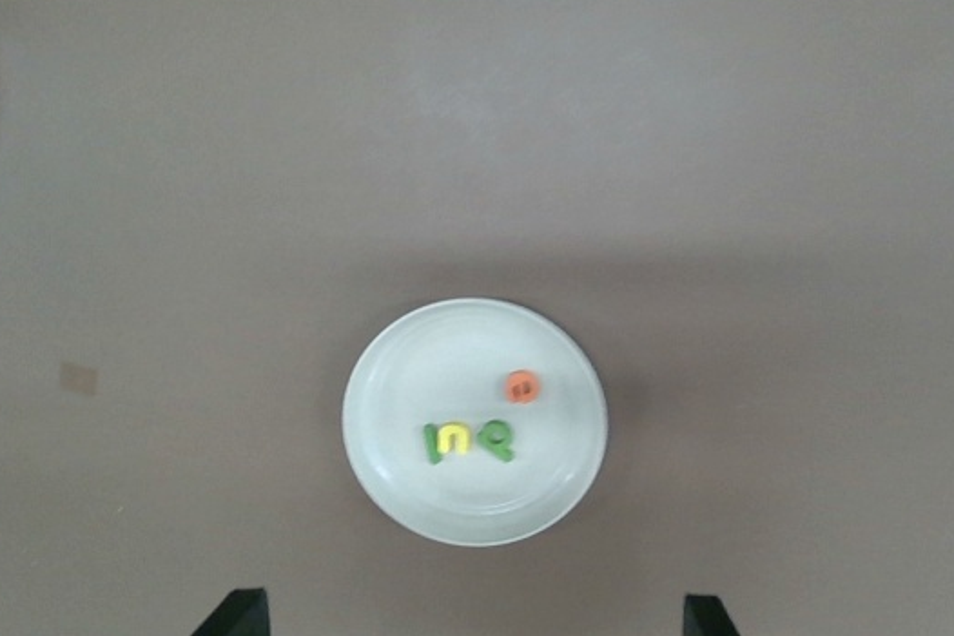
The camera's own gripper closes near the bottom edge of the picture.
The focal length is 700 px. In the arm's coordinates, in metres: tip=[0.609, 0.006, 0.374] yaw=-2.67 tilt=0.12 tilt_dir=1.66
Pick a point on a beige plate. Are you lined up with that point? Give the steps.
Beige plate: pixel (410, 379)
Where the gripper would land: (531, 321)
Gap right in the image ≈ -0.095 m
Gap up in the image ≈ -0.049 m
Image right, in the arm's axes = (cos(yaw), sin(yaw)) = (cos(-2.67), sin(-2.67)) = (-0.891, -0.454)
Image up, in the arm's axes = (-sin(yaw), cos(yaw)) = (0.454, -0.891)
Move = gap right × image right + gap up × image up = -0.095 × (-0.891, -0.454) + (-0.049) × (0.454, -0.891) = (0.062, 0.087) m
Goal = tip + move = (0.609, 0.006) + (0.062, 0.087) = (0.671, 0.093) m
Length of the move = √(0.062² + 0.087²) = 0.107 m
Lined up (within 0.02 m)? 0.107 ≥ 0.02, so no
